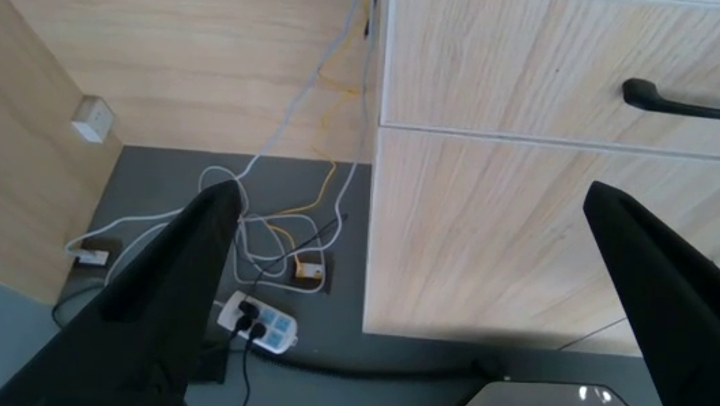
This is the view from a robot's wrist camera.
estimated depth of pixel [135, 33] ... 878 millimetres.
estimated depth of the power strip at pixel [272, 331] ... 972 millimetres.
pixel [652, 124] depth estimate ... 314 millimetres.
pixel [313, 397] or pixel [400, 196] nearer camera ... Pixel [400, 196].
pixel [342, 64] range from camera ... 877 millimetres.
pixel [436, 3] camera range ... 246 millimetres.
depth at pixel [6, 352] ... 972 millimetres.
